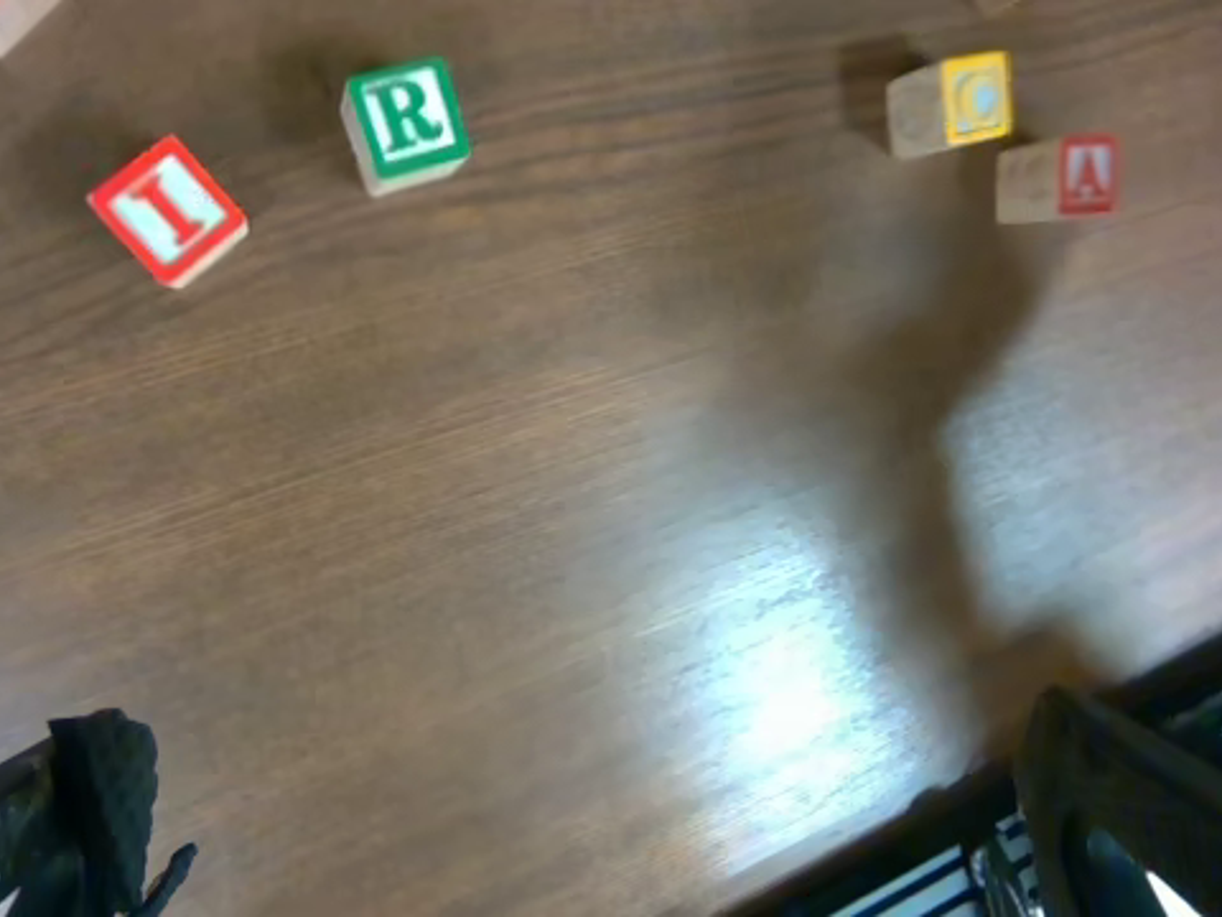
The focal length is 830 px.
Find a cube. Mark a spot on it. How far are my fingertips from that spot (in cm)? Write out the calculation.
Where the fingertips would meet: pixel (553, 752), depth ~ 9.5 cm
Cube: pixel (398, 110), depth ~ 24.4 cm
Ahead = object depth - fingertip depth = 24.4 - 9.5 = 14.9 cm
Right of the fingertips ~ -4.7 cm
Down from the fingertips ~ -13.7 cm
Straight-line distance = sqrt(ahead**2 + right**2 + down**2) = sqrt(14.9**2 + (-4.7)**2 + (-13.7)**2) = 20.8 cm
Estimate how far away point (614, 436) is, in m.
0.315
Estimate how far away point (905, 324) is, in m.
0.348
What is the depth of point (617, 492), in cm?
32.0
